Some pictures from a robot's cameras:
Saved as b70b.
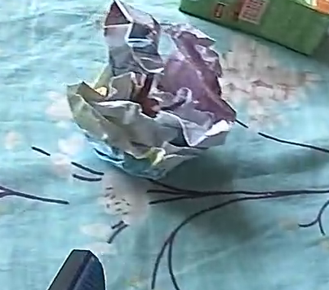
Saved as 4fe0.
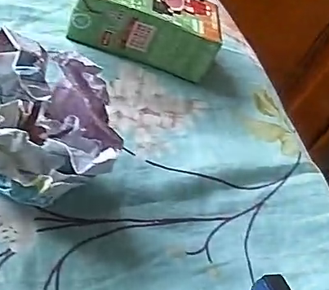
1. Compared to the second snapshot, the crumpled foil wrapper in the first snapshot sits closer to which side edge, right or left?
right
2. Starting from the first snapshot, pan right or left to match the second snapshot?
right
